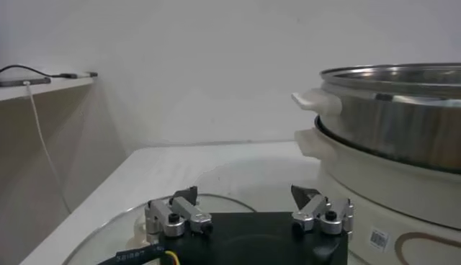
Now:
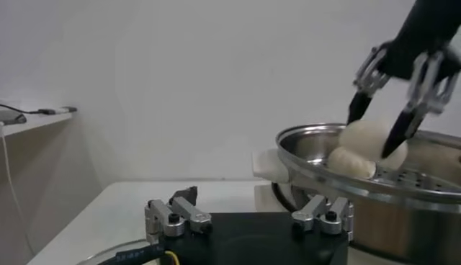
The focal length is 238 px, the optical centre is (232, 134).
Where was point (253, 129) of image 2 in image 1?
[280, 87]
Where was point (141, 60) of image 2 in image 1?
[160, 17]
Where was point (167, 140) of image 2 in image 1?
[190, 102]
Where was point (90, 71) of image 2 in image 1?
[108, 32]
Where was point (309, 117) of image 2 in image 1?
hidden
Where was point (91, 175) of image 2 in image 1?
[116, 141]
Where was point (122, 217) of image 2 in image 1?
[152, 177]
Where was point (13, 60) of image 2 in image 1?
[31, 23]
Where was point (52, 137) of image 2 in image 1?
[76, 104]
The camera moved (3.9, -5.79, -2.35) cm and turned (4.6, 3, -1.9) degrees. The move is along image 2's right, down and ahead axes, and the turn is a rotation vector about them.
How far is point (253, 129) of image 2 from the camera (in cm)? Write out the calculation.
Same point in image 1: (280, 87)
Lens distortion: small
Corrected for the turn = (280, 87) rotated by (-4.6, -3, 1.9) degrees = (268, 108)
Parallax in y = 108 − 129 = -21 px
Pixels from centre = 108 − 134 = -26 px
Depth = (focal length × move down − pixels from centre × move ahead) ÷ parallax = (238 × (-5.79) − (-26) × (-2.35)) ÷ (-21) = (-1378.02 − 61.1) ÷ (-21) = -1439.12 ÷ (-21) = 68.5 cm
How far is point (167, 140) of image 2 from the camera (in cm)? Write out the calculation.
Same point in image 1: (190, 102)
Lens distortion: small
Corrected for the turn = (190, 102) rotated by (-4.6, -3, 1.9) degrees = (178, 119)
Parallax in y = 119 − 140 = -21 px
Pixels from centre = 119 − 134 = -15 px
Depth = (focal length × move down − pixels from centre × move ahead) ÷ parallax = (238 × (-5.79) − (-15) × (-2.35)) ÷ (-21) = (-1378.02 − 35.25) ÷ (-21) = -1413.27 ÷ (-21) = 67.3 cm
